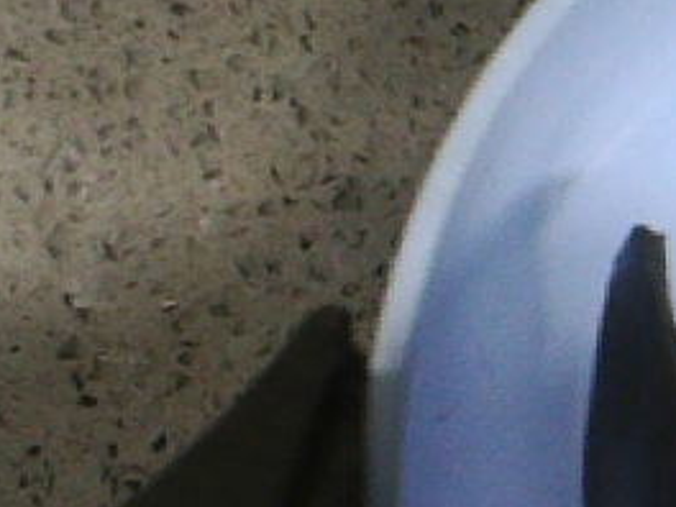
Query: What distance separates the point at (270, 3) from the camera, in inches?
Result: Around 6.4 in.
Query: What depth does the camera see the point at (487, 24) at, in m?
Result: Maybe 0.164 m.
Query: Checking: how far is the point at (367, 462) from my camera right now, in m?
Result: 0.113 m or so.
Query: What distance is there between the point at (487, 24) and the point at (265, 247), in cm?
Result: Around 4.1 cm.
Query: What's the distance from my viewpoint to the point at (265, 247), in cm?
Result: About 16.2 cm.
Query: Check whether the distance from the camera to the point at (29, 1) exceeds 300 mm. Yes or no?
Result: No
